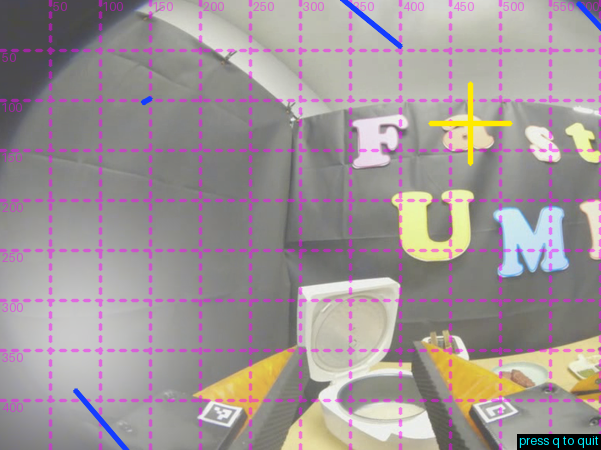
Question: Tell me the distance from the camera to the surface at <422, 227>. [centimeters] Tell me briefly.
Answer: Around 94.4 cm.

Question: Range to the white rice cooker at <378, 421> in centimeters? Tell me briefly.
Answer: Its depth is about 31.2 cm.

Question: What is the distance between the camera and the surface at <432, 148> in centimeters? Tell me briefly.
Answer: 102.3 cm or so.

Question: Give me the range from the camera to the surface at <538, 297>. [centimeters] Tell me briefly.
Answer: Estimated at 60.8 cm.

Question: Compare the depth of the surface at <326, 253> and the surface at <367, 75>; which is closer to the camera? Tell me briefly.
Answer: The surface at <326, 253>, by the look of it.

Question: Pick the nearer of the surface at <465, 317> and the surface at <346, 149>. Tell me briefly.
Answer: Going with the surface at <465, 317>.

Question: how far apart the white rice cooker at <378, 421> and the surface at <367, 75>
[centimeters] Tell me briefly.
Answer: I get 332.0 cm.

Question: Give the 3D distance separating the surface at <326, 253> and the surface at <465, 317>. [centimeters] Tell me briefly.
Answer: I get 71.0 cm.

